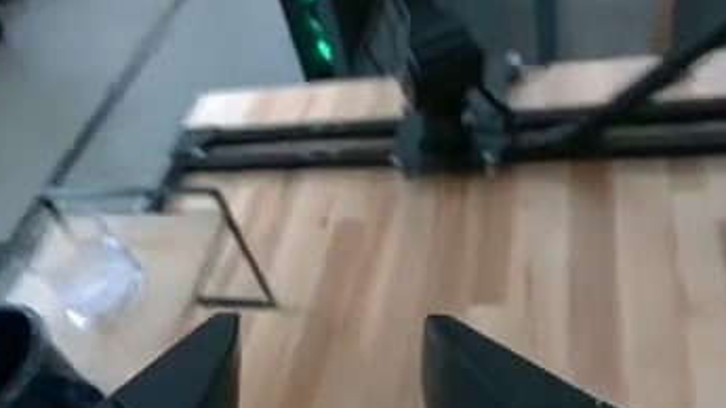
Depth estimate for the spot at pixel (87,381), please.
50.0 centimetres.
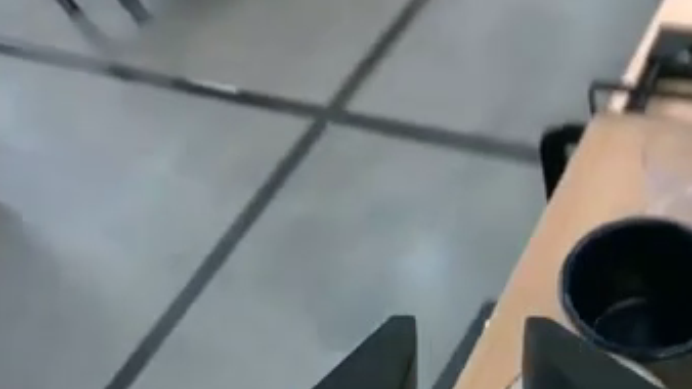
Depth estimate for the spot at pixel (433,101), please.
232.7 centimetres.
